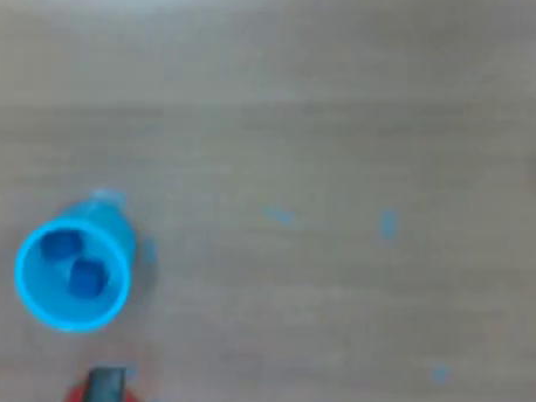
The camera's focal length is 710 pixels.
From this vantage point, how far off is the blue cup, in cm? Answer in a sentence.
The photo places the blue cup at a depth of 65.1 cm.
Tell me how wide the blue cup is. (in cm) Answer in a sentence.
The estimated width of the blue cup is 11.0 cm.
